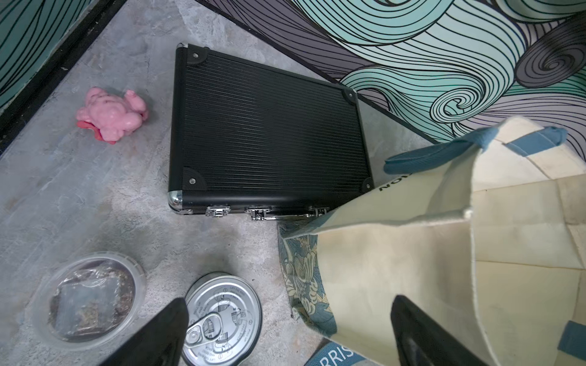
Input: Is the distance from the camera to point (113, 271) smaller than the distance from the camera to the ribbed matt case near (269, 136)?
Output: Yes
Input: Would you say point (329, 183) sits under 20cm away from the camera?
Output: No
Input: From this vantage point, how far off is the silver-lidded seed jar near (228, 314), in cm?
Output: 18.8cm
Input: What depth would a depth sensor at the camera report for point (133, 288), in cm?
Output: 17.6cm
